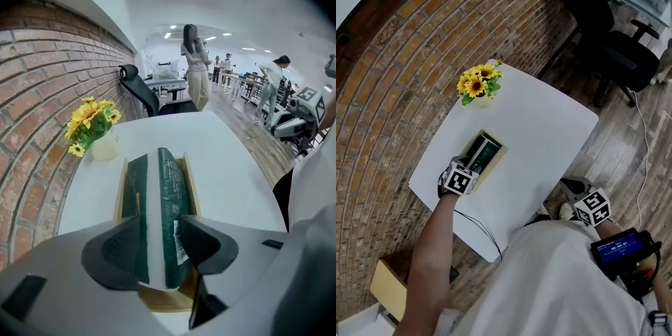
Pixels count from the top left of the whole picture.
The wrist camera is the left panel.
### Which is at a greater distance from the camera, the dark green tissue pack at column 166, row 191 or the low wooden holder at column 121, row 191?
The low wooden holder lies farther out.

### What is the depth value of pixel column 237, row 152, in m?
The camera is 0.279 m from pixel column 237, row 152.

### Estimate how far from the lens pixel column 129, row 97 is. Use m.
It's about 1.061 m away.

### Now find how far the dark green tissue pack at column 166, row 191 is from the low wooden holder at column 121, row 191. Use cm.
Close to 7.3 cm.

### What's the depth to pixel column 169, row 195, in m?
Pixel column 169, row 195 sits about 0.104 m away.

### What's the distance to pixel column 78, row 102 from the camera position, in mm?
Close to 279 mm.

